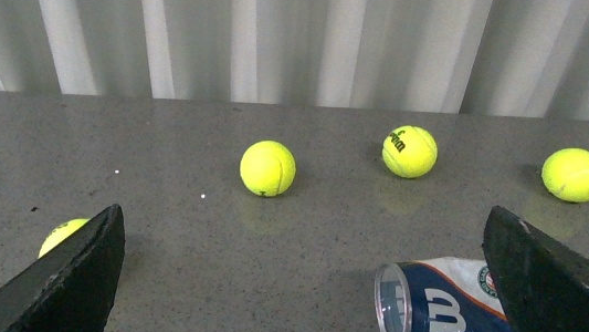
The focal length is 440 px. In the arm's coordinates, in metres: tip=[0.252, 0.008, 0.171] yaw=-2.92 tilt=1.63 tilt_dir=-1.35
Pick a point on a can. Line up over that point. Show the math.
Can: at (441, 315)
Going straight down, the gripper lands: below the image
Offset right in the image ~ 0.136 m
Offset up in the image ~ 0.160 m
Image right, in the arm's axes = (cos(yaw), sin(yaw)) = (cos(-2.92), sin(-2.92)) = (-0.976, -0.220)
Image up, in the arm's axes = (-sin(yaw), cos(yaw)) = (0.220, -0.976)
Move = offset right * image right + offset up * image up = 0.136 * (-0.976, -0.220) + 0.160 * (0.220, -0.976) = (-0.098, -0.186) m
Goal = tip + move = (0.252, 0.008) + (-0.098, -0.186) = (0.154, -0.178) m
Distance to move = sqrt((-0.098)**2 + (-0.186)**2) = 0.210 m
Lined up before moving (within 0.02 m)? 0.210 >= 0.02, so no
